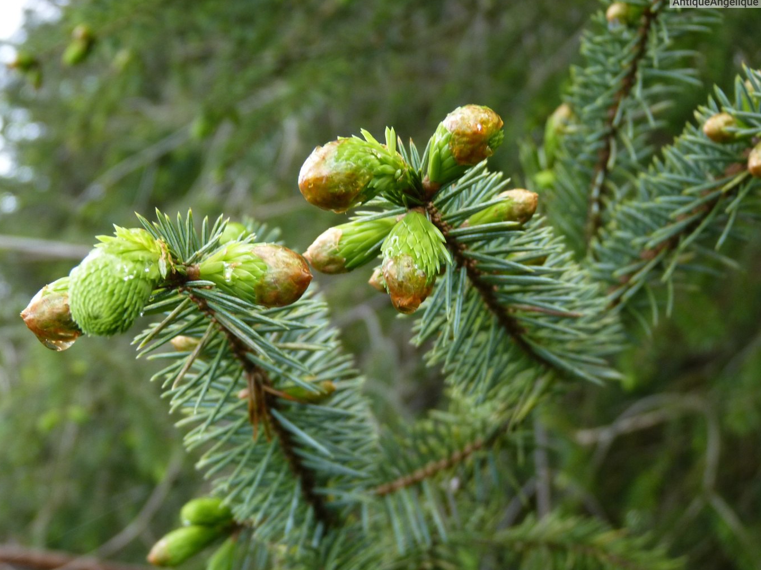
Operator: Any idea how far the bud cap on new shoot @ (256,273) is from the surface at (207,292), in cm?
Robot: 1.0 cm
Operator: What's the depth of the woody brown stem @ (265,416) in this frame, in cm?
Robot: 18.3 cm
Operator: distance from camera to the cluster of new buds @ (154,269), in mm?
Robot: 143 mm
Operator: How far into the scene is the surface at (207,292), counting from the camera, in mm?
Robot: 150 mm
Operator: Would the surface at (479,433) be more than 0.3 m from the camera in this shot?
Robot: No
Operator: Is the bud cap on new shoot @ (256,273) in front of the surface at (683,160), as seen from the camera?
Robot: Yes
